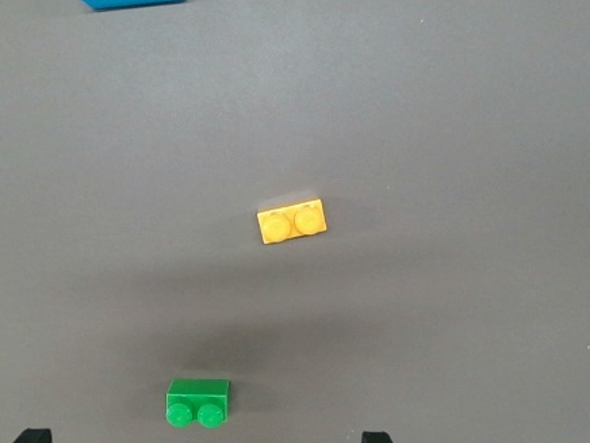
If the green two-stud brick at (200,401) should be pushed toward the yellow block at (297,220), do the fingers go on its left or right side in the camera image?
=> left
If you subtract the horizontal image position of the yellow block at (297,220) from that of the green two-stud brick at (200,401), measured from the left edge, is the result positive?
=> no
Suppose the gripper picks items starting from the bottom of the frame and working up. Which of the green two-stud brick at (200,401) or the yellow block at (297,220) does it pick second?
=> the yellow block
